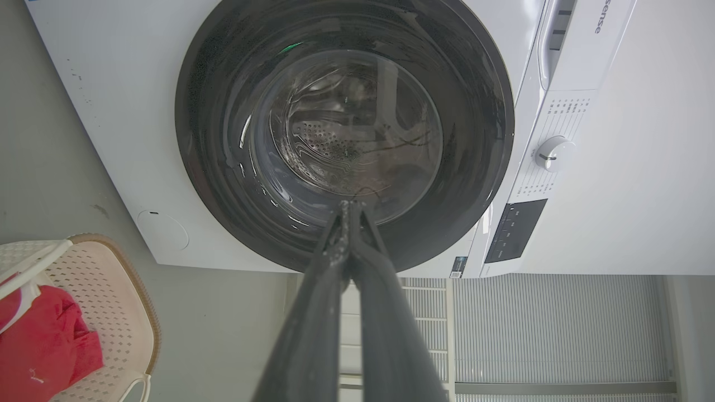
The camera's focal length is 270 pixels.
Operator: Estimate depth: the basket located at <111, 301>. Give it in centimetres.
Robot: 44.9 centimetres.
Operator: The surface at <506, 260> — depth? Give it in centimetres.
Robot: 60.0 centimetres.
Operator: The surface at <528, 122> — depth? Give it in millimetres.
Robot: 425 millimetres.
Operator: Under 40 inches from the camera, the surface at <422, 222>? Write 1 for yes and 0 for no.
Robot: 1
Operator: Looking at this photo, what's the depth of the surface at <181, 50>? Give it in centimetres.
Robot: 39.7 centimetres.
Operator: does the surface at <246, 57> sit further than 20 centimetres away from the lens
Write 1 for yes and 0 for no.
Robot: 1
